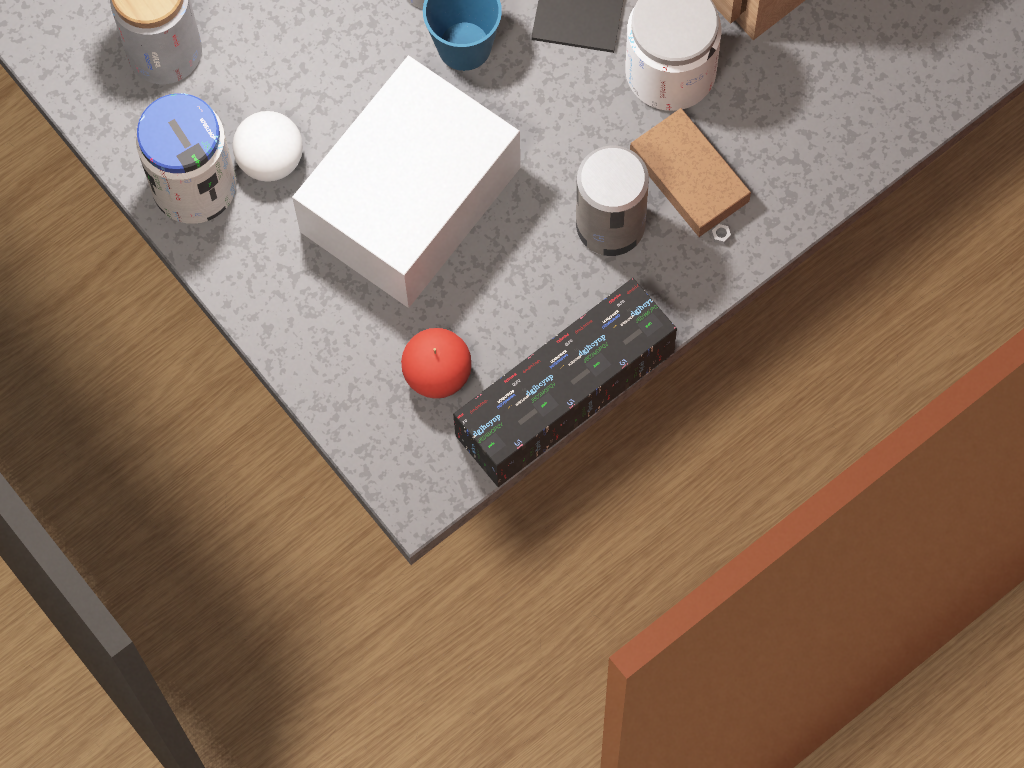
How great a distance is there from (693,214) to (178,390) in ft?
2.913

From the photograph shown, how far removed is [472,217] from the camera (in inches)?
111.68

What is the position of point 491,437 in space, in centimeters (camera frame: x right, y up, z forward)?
(-1.9, -4.9, 272.2)

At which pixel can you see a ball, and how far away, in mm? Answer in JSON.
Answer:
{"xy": [267, 146], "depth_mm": 2821}

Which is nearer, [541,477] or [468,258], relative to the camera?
[468,258]

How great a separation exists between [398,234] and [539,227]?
0.164 meters

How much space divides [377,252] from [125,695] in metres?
0.466

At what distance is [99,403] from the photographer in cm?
349.9

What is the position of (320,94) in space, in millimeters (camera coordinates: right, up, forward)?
(-186, 281, 2907)

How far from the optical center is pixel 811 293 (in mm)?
3530

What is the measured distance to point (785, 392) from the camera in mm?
3492

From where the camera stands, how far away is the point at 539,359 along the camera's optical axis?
2.745 m

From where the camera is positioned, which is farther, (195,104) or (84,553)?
(84,553)

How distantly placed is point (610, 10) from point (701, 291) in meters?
0.301

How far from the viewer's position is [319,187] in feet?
9.116

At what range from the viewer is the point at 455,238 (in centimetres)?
282.9

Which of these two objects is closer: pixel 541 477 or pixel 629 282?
pixel 629 282

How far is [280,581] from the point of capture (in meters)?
3.429

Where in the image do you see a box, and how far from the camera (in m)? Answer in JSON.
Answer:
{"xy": [565, 382], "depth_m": 2.738}
